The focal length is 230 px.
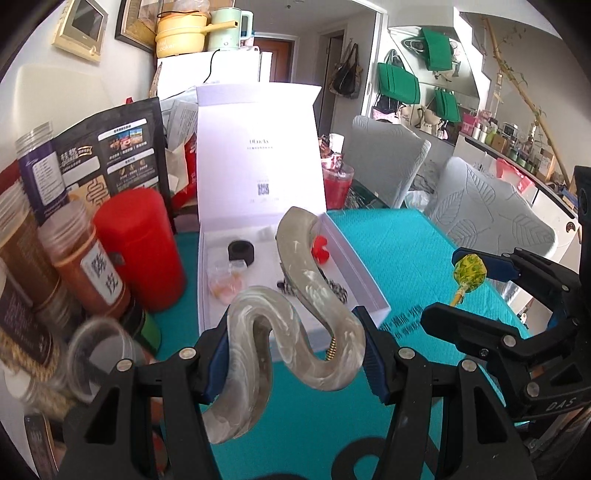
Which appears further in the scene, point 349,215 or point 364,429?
point 349,215

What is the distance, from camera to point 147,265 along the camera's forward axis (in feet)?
0.73

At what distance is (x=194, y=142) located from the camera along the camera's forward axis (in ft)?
1.27

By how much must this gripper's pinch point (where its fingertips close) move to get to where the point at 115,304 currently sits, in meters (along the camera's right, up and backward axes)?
(-0.177, -0.019, -0.038)

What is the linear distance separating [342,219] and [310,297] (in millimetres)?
406

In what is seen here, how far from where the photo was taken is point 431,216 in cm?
60.3

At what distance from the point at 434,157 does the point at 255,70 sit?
183.6 cm

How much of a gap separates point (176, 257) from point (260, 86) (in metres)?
0.31

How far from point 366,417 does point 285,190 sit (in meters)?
0.36

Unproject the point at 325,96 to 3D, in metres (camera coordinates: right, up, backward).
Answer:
(0.417, 2.050, -2.507)

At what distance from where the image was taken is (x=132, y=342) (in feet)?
0.47

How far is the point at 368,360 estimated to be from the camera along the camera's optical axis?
0.08 meters

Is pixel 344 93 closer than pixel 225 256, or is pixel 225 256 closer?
pixel 225 256

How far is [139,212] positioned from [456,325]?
0.28 metres

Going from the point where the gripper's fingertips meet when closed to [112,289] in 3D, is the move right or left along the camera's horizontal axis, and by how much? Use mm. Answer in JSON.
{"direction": "left", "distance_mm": 174}

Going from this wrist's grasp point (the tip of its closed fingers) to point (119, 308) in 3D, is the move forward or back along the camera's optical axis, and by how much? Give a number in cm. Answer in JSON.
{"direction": "forward", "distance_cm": 4.3}

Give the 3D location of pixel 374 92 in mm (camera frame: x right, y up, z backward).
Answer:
(691, 1362, -1525)

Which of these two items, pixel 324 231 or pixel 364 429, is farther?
pixel 324 231

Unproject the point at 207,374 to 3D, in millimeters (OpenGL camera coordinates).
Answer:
(-31, -44, -67)

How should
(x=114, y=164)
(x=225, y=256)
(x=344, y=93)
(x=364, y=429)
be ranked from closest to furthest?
(x=364, y=429)
(x=114, y=164)
(x=225, y=256)
(x=344, y=93)

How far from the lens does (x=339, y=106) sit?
2.06m

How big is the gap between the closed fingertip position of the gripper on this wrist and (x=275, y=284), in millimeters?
206

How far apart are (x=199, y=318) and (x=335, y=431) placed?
19.2 centimetres

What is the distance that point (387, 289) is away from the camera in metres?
0.35

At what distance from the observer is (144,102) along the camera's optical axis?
0.24m

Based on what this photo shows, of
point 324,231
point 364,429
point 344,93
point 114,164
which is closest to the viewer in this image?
point 364,429

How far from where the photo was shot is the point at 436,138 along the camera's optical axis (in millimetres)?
1676
